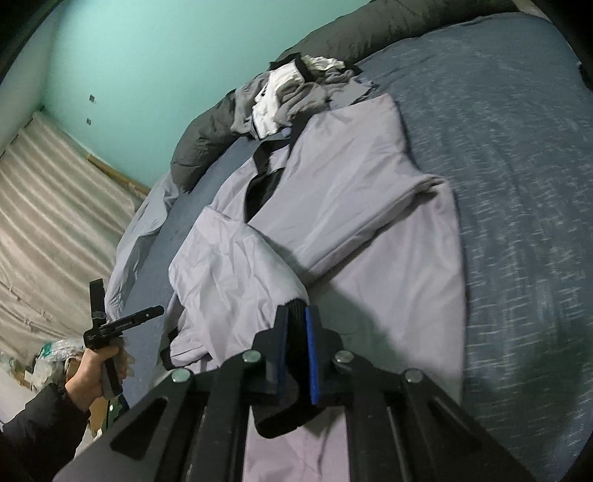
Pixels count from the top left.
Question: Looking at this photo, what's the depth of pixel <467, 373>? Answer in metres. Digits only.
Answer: 0.096

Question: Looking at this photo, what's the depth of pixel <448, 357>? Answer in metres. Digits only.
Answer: 0.104

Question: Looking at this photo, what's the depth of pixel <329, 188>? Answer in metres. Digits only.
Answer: 0.263

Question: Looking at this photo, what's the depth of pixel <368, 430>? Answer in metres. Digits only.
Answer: 0.044

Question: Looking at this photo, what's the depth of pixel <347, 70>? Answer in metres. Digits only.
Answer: 0.470

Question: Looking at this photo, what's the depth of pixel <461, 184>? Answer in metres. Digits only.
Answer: 0.162

